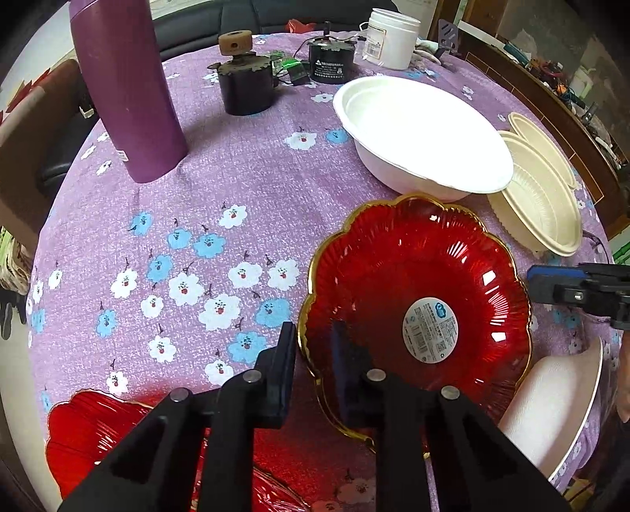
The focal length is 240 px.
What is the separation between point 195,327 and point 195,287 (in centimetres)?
2.6

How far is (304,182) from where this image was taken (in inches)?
7.05

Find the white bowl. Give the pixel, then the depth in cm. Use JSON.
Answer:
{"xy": [421, 130], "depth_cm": 19.1}

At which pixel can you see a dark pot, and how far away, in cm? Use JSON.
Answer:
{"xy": [246, 84], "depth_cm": 18.4}

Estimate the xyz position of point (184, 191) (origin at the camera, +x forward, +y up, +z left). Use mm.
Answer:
(169, 59, 105)

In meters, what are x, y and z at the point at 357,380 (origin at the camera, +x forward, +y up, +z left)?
(0.078, -0.041, -0.016)

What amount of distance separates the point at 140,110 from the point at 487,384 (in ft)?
1.041

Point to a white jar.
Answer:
[393, 37]

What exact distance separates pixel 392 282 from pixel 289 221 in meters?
0.081

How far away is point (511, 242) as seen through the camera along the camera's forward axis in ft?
0.574

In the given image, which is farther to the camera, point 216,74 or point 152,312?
point 216,74

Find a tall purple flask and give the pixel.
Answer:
(125, 87)

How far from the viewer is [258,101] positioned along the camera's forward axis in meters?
0.205

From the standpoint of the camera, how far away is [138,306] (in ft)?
0.439

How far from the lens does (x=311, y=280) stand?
12.3 centimetres

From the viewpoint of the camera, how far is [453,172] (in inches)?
7.16

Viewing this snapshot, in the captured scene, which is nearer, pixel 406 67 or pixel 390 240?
pixel 390 240

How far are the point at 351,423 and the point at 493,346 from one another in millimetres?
134

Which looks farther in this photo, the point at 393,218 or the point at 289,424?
the point at 393,218

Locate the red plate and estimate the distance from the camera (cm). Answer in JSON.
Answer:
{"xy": [417, 299], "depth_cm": 14.8}

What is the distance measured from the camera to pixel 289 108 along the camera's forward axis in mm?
218

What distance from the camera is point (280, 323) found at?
13.9 centimetres

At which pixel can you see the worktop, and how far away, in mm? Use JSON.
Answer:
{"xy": [196, 196], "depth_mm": 169}
